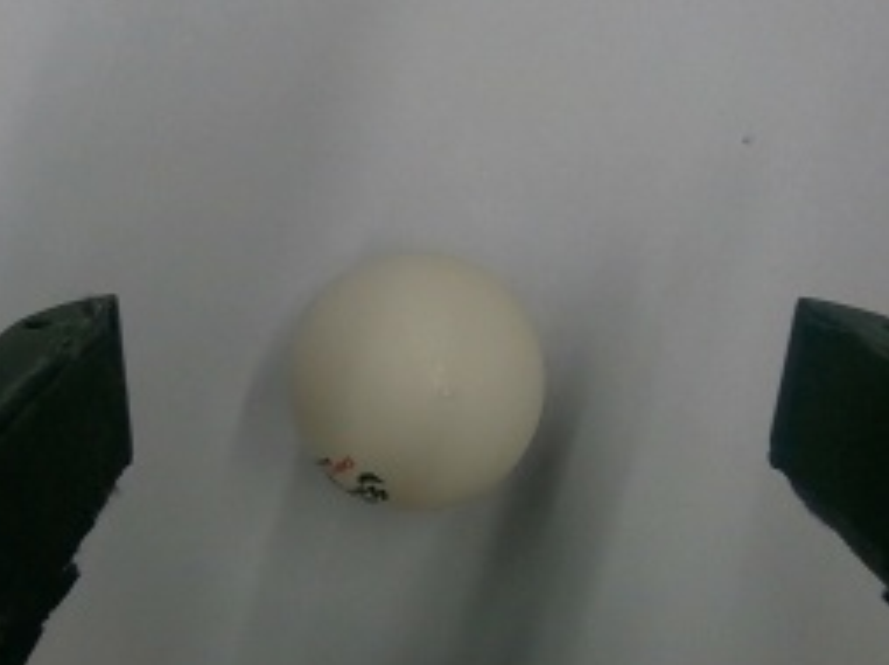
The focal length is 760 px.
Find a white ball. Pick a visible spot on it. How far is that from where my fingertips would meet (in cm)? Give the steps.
Where the fingertips would meet: at (449, 334), depth ≈ 11.4 cm
White ball: at (421, 379), depth ≈ 10.6 cm
Forward = object depth − fingertip depth = 10.6 − 11.4 = -0.8 cm
Right of the fingertips ≈ -0.5 cm
Down from the fingertips ≈ 0.6 cm
Straight-line distance = √(forward² + right² + down²) = √((-0.8)² + (-0.5)² + 0.6²) = 1.1 cm
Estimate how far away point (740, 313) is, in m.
0.14
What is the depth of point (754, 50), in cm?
14.1
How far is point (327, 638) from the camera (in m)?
0.14
